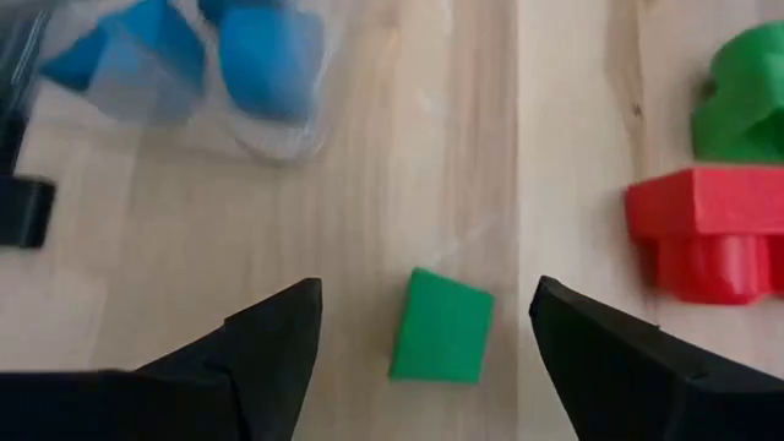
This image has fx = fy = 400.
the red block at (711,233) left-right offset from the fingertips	right: 2.9 inches
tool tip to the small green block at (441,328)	0.7 inches
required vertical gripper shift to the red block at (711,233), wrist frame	up: 0.6 inches
